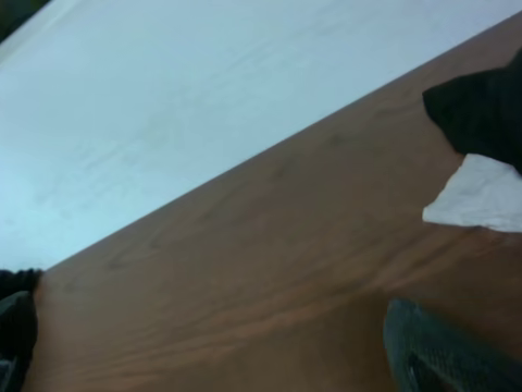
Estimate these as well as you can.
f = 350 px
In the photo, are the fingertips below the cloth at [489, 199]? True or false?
true
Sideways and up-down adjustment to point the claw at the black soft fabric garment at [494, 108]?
26.1 centimeters right, then 1.0 centimeters up
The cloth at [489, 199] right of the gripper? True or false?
true
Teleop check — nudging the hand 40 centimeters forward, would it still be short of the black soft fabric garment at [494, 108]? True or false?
false
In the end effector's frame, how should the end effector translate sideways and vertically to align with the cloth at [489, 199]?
24.6 centimeters right, then 6.1 centimeters down
